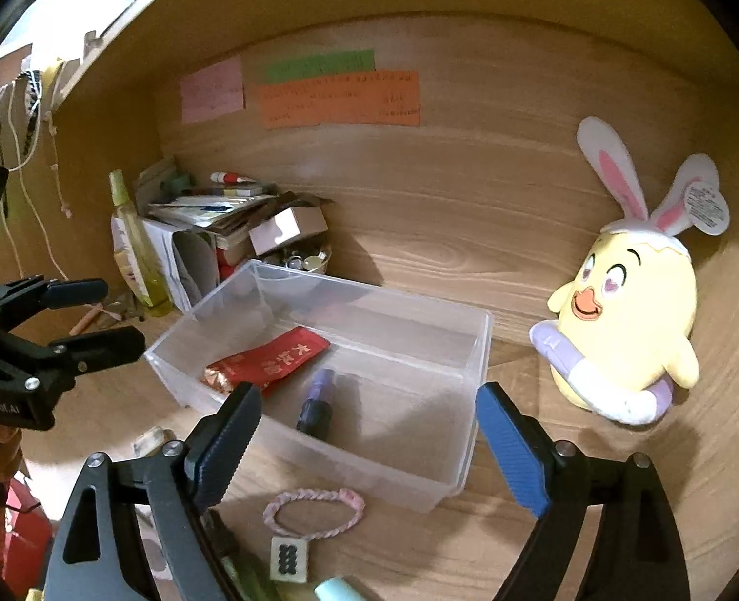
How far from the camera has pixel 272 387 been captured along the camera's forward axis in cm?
26.7

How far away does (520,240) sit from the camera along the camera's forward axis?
30.7 cm

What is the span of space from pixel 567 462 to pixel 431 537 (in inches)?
6.29

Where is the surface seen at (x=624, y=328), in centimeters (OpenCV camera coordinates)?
(19.4, 2.0, 16.7)

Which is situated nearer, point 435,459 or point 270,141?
point 435,459

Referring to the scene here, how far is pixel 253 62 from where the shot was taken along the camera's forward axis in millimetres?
284

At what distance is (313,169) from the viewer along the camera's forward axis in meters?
0.354

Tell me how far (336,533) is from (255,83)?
1.608ft

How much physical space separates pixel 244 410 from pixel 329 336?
24.1 centimetres

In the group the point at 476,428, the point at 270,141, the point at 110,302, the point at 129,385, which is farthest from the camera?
the point at 110,302

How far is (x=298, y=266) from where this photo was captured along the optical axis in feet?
1.140

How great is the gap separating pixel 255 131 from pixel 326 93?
0.122m

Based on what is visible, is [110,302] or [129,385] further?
[110,302]

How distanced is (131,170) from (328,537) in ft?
1.944

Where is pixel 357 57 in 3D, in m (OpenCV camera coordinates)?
(-0.012, -0.268, 0.252)

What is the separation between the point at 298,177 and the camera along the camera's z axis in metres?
0.368

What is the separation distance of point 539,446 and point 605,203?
0.303 metres

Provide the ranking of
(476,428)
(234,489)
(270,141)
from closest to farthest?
(476,428) < (234,489) < (270,141)

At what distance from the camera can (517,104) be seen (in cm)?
22.7

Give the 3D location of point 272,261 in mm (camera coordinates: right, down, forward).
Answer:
(-118, -48, 353)

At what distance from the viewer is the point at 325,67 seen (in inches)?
10.61

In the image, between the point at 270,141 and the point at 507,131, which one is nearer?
the point at 507,131

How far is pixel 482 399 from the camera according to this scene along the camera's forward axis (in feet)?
0.348
